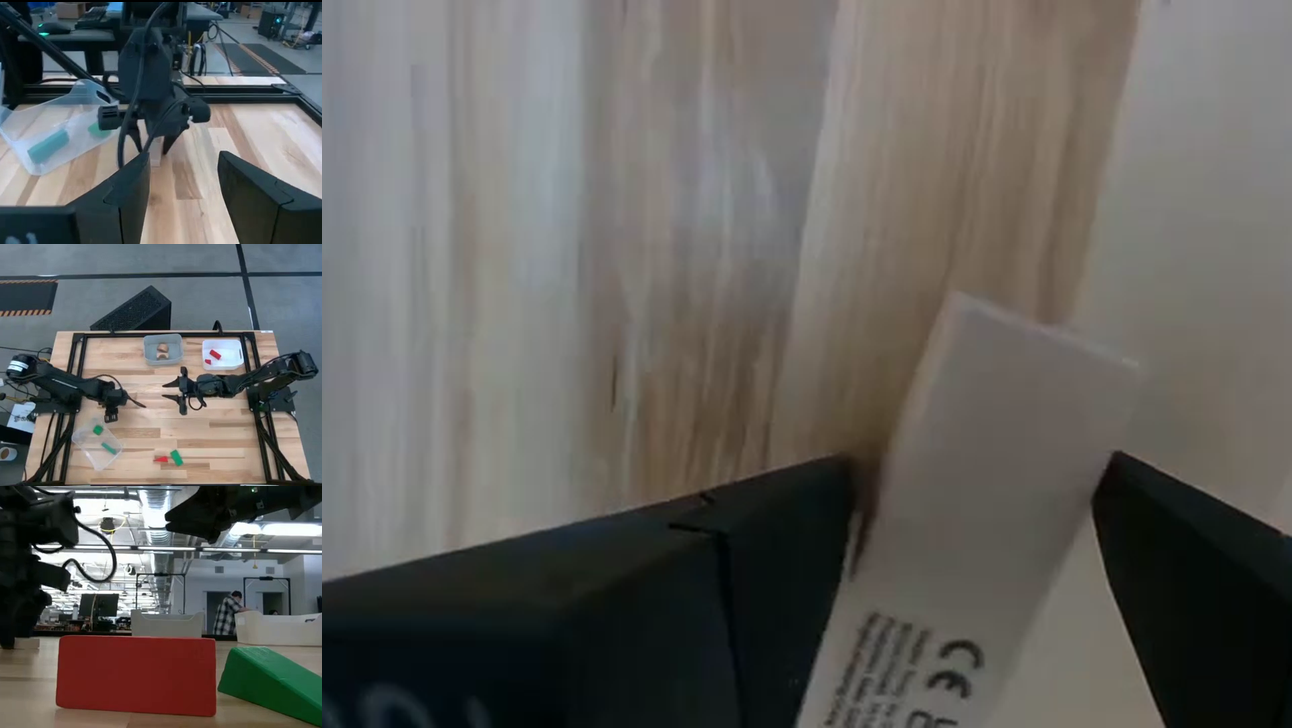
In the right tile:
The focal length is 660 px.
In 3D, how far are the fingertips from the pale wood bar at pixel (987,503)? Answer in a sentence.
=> I'd put it at 1.5 centimeters.
